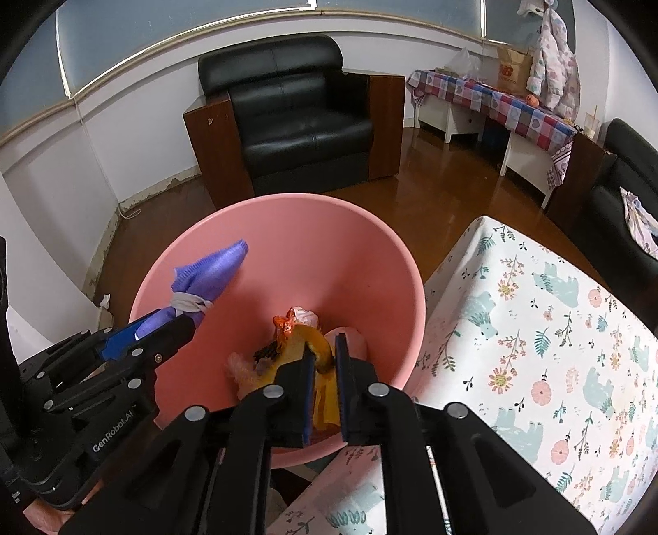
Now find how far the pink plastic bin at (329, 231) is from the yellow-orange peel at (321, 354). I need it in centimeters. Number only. 14.8
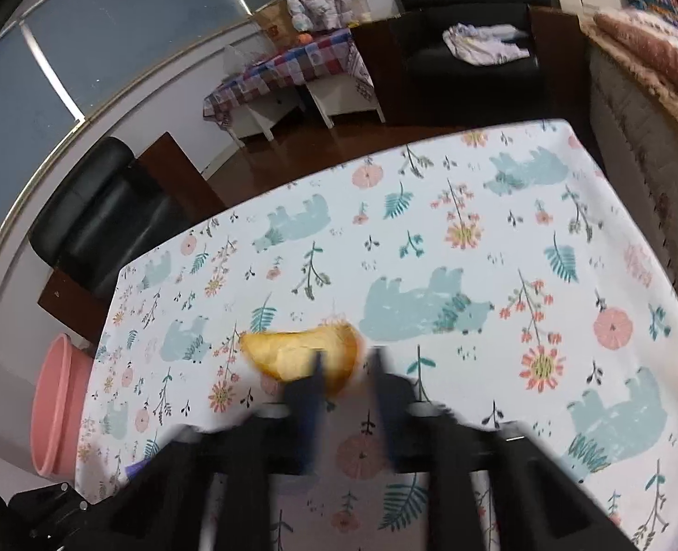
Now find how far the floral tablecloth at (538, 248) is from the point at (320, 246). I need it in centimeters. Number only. 13.8
